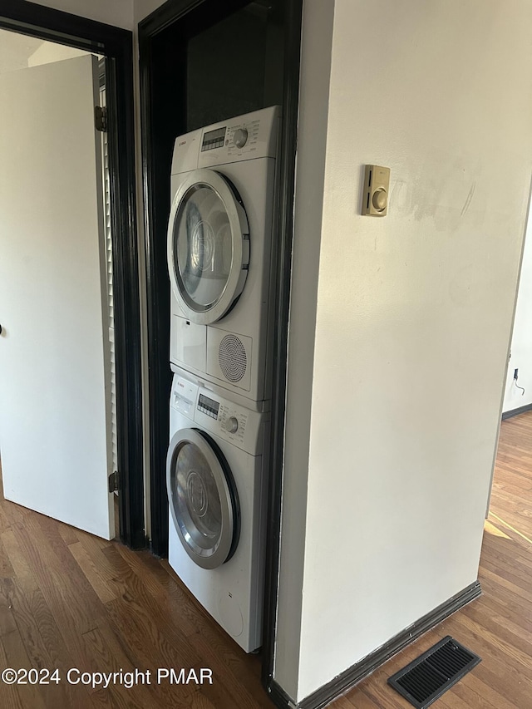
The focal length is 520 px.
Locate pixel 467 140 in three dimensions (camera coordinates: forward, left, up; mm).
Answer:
(1508, -588, 626)

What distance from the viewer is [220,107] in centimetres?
200

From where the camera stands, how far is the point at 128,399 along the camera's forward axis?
2.14 meters

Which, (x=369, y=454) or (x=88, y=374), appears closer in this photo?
(x=369, y=454)

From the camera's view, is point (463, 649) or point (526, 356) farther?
point (526, 356)

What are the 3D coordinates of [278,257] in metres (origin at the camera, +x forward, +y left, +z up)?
(1.34, -0.03, 0.25)

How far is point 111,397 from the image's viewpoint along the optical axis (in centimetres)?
225

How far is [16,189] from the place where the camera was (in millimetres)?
2266

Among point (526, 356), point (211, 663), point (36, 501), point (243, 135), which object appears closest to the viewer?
point (243, 135)

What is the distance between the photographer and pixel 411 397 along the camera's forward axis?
1.57m

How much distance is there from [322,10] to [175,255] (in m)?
0.87

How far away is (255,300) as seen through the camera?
146 centimetres

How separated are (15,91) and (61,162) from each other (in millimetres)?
390

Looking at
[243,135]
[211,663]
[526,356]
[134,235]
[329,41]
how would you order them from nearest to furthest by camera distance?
[329,41] → [243,135] → [211,663] → [134,235] → [526,356]

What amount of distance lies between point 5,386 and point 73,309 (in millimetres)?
672

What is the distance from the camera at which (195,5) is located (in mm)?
1561

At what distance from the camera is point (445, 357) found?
1.65 m

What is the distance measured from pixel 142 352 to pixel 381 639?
136cm

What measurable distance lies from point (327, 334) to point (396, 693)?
1.17 m

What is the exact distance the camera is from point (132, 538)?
2.26m

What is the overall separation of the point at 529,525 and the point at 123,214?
2.41 m

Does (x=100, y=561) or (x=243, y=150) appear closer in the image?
(x=243, y=150)

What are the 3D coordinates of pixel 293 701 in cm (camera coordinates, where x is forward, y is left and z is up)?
(150, -8, -101)
